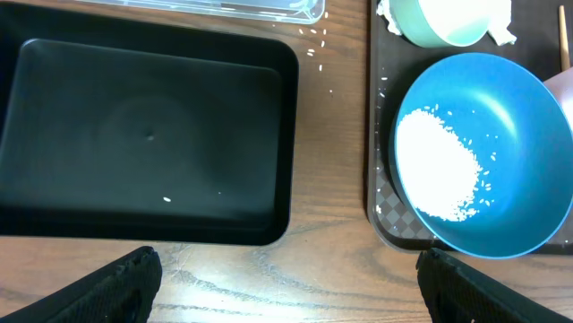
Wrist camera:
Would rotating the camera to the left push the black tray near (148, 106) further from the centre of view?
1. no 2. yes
1
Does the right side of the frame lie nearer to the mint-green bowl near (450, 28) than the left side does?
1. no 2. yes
2
